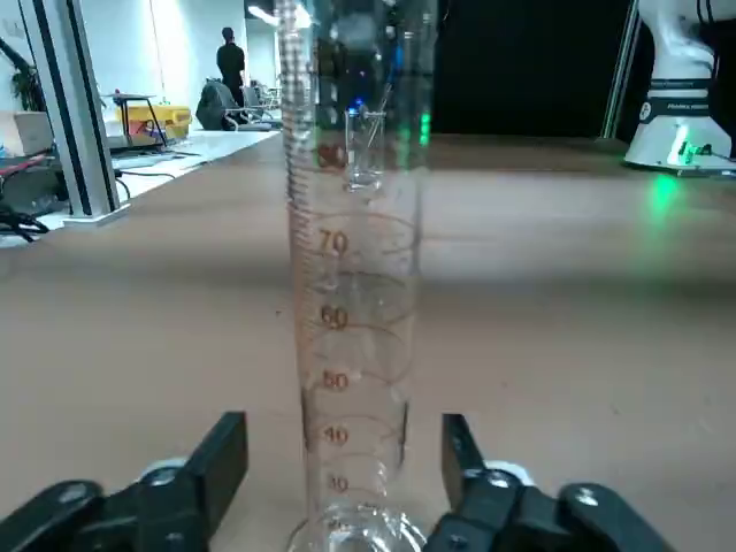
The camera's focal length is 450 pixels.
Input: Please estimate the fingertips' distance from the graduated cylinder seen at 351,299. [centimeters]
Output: 7.4 cm
